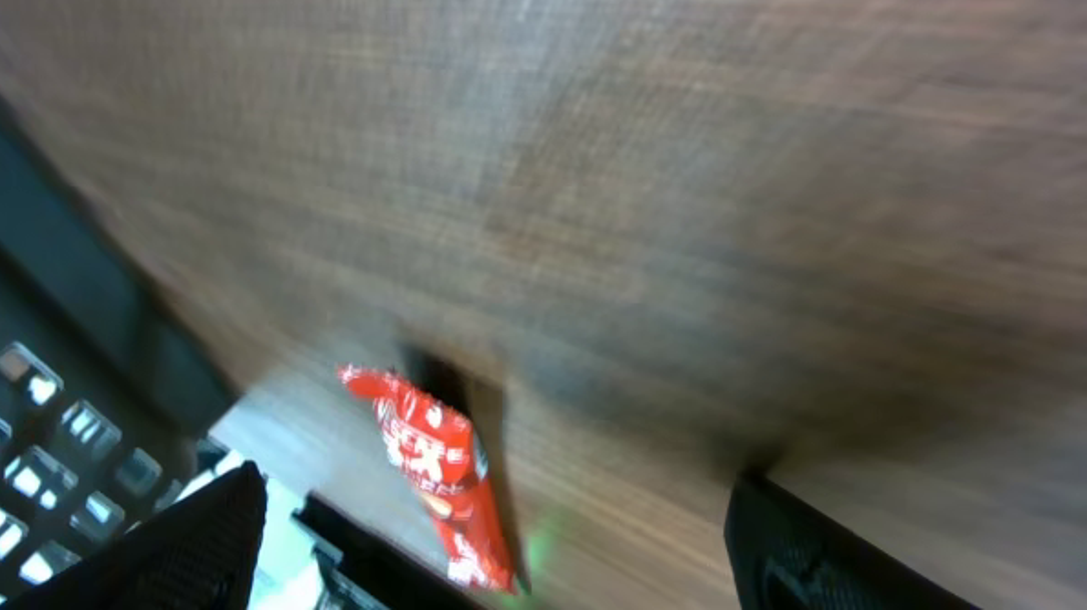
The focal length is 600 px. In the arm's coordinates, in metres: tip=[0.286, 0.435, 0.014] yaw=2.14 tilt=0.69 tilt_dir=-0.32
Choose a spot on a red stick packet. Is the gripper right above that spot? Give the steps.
Red stick packet: at (435, 448)
Spot straight below the gripper: (567, 390)
Error right in the picture ≈ -0.023 m
Error up in the picture ≈ -0.028 m
Picture right, in the arm's axes = (cos(yaw), sin(yaw)) = (cos(2.14), sin(2.14)) = (-0.539, 0.842)
Picture up, in the arm's axes = (-sin(yaw), cos(yaw)) = (-0.842, -0.539)
Move = error right * picture right + error up * picture up = -0.023 * (-0.539, 0.842) + (-0.028) * (-0.842, -0.539) = (0.036, -0.004) m
Goal = tip + move = (0.286, 0.435) + (0.036, -0.004) = (0.322, 0.431) m
Distance to move = sqrt(0.036^2 + (-0.004)^2) = 0.036 m
Lined up (within 0.02 m)? 0.036 >= 0.02, so no
